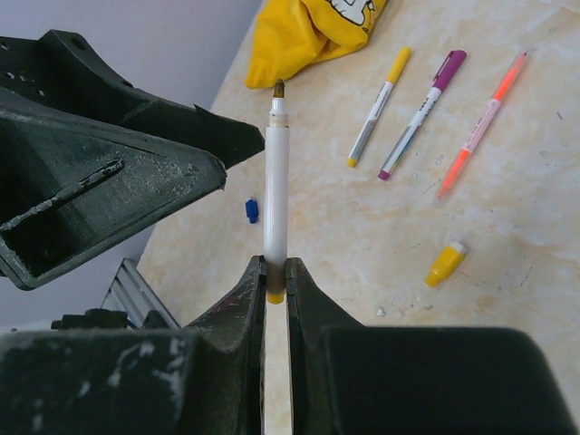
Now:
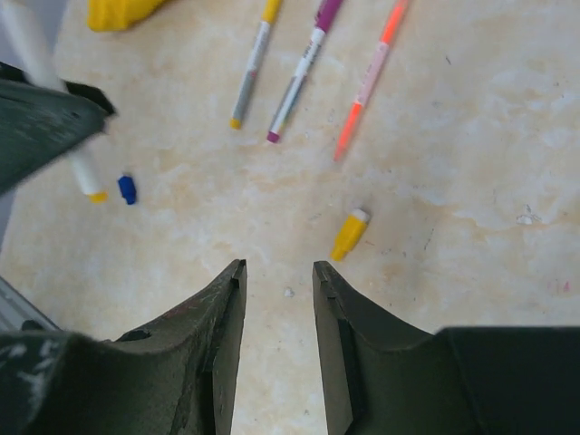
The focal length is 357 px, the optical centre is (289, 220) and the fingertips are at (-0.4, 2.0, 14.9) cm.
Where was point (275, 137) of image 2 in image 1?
[385, 175]
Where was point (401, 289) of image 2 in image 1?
[493, 321]
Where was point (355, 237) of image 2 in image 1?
[451, 267]
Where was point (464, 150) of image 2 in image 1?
[570, 196]
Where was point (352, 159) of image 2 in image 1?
[455, 198]
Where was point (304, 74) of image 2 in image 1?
[418, 124]
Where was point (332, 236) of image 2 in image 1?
[428, 265]
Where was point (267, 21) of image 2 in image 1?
[390, 82]
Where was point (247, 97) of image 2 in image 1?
[365, 142]
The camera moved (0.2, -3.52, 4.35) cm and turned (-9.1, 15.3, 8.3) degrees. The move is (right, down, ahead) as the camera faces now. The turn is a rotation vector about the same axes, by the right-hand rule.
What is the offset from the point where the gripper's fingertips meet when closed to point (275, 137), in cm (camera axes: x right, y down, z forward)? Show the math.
Same point in image 1: (385, 175)
Lens distortion: small
With the camera's turn undone = (385, 175) rotated by (9.1, -15.3, -8.3) degrees = (278, 111)
Parallax in y = 111 − 137 = -26 px
Pixels from centre = 111 − 220 = -109 px
Depth = (focal length × move down − pixels from centre × move ahead) / parallax = (357 × (-3.52) − (-109) × 4.35) / (-26) = (-1256.64 − (-474.15)) / (-26) = -782.49 / (-26) = 30.1 cm
Right of the camera = (x − centre x) × depth / focal length = (275 − 289) × 30.1 / 357 = -1.2 cm
Down from the camera = (y − centre y) × depth / focal length = (137 − 220) × 30.1 / 357 = -7.0 cm
Offset = (right, down, depth) − fingertips = (-1.2, -7.0, 30.1) − (-0.4, 2.0, 14.9) = (-0.8, -9.0, 15.2) cm
Would closing now pinch that exact spot? no
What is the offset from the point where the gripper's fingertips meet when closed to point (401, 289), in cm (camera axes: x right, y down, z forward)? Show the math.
Same point in image 1: (493, 321)
Lens distortion: small
With the camera's turn undone = (493, 321) rotated by (9.1, -15.3, -8.3) degrees = (385, 235)
Parallax in y = 235 − 289 = -54 px
Pixels from centre = 235 − 220 = 15 px
Depth = (focal length × move down − pixels from centre × move ahead) / parallax = (357 × (-3.52) − 15 × 4.35) / (-54) = (-1256.64 − 65.25) / (-54) = -1321.89 / (-54) = 24.5 cm
Right of the camera = (x − centre x) × depth / focal length = (401 − 289) × 24.5 / 357 = 7.7 cm
Down from the camera = (y − centre y) × depth / focal length = (289 − 220) × 24.5 / 357 = 4.7 cm
Offset = (right, down, depth) − fingertips = (7.7, 4.7, 24.5) − (-0.4, 2.0, 14.9) = (8.1, 2.7, 9.6) cm
Would closing now pinch that exact spot? no
